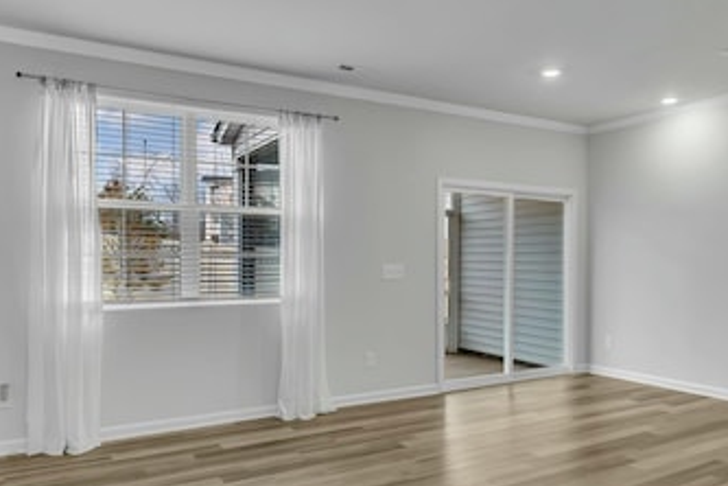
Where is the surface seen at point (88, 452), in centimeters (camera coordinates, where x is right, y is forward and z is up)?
(-181, 429, -139)

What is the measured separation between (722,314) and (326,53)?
414cm

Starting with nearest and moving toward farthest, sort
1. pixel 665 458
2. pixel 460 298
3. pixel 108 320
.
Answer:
pixel 665 458
pixel 108 320
pixel 460 298

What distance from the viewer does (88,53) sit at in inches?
179

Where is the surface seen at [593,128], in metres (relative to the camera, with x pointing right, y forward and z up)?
(2.58, 6.74, 1.28)

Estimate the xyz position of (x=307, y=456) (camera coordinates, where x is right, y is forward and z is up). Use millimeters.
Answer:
(-354, 4084, -1393)

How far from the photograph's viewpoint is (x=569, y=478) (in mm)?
3524

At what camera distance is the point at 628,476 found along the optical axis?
3.53m

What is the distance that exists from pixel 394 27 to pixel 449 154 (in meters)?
2.09

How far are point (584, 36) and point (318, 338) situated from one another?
9.93 feet

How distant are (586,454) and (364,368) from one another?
212 cm

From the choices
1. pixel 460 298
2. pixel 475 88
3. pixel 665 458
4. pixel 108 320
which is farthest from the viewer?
pixel 460 298

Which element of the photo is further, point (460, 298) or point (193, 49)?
point (460, 298)

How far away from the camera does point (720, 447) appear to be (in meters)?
3.99

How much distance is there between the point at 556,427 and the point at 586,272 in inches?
104

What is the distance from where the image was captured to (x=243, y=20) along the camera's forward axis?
4000 mm

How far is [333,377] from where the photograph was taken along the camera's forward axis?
531 cm

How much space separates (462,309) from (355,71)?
3.00 m

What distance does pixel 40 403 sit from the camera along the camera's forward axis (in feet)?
13.9

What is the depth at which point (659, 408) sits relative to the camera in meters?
5.08

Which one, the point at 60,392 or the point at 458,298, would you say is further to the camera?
the point at 458,298

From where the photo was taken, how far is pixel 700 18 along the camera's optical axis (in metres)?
3.73

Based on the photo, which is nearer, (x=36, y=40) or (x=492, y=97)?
(x=36, y=40)
